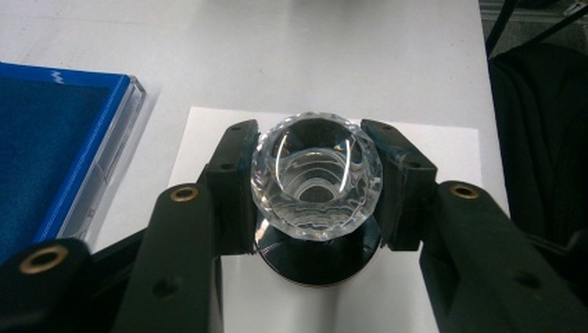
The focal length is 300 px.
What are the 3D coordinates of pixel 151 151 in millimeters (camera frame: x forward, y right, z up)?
(152, -72, 7)

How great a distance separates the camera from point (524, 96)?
232 mm

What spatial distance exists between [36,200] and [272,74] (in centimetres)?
12.6

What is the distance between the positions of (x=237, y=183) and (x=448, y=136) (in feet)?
0.373

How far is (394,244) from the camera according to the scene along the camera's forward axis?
9.0cm

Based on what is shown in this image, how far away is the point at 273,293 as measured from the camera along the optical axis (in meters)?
0.121

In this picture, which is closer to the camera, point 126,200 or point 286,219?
point 286,219

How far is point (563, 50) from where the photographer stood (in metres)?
0.264

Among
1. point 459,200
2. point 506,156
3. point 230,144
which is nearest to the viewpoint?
point 459,200

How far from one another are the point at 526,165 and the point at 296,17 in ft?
0.611

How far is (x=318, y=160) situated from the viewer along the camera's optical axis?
0.104 meters

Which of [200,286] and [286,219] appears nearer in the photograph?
[200,286]

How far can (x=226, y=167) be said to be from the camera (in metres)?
0.084

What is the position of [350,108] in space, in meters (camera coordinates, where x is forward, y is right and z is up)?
(0.156, 0.030, 0.030)

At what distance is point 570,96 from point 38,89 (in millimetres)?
357

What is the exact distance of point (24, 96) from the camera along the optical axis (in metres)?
0.154

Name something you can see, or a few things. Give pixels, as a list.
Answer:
- faceted clear knob (315, 175)

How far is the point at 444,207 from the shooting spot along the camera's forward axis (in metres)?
0.073
